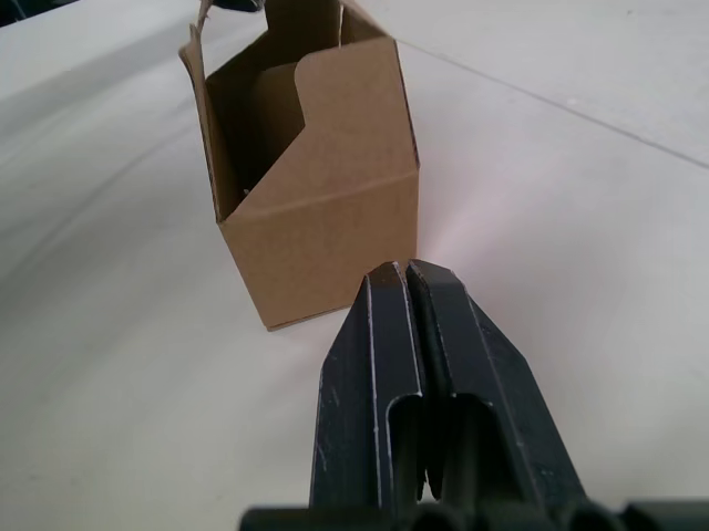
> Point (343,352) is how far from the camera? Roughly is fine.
~3 in
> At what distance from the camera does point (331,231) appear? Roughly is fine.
~6 in
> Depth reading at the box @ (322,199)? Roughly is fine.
~6 in
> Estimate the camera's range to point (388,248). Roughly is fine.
~6 in
